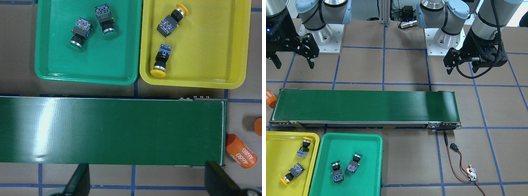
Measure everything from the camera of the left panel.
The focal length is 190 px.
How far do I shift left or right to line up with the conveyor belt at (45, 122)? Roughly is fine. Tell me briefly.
Something like 209 mm to the left.
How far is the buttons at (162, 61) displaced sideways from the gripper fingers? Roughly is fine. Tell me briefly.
Maybe 60 mm to the right.
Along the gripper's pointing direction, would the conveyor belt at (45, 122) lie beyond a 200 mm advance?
yes
